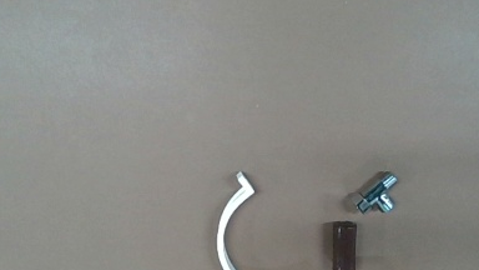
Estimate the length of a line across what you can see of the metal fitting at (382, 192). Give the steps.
True size ≈ 5.9 cm
Edges: (360, 211), (397, 181)
Apparent size = √((397 − 360)² + (211 − 181)²) = 48 px
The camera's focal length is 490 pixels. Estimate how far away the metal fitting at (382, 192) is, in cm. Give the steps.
Depth = focal length × true size ÷ apparent size = 490 × 5.9 ÷ 48 = 60.2 cm
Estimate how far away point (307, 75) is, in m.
0.575
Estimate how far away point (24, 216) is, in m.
0.615
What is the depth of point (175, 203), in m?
0.610
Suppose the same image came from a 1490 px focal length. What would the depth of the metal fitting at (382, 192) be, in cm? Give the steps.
Depth = focal length × true size ÷ apparent size = 1490 × 5.9 ÷ 48 = 183.1 cm
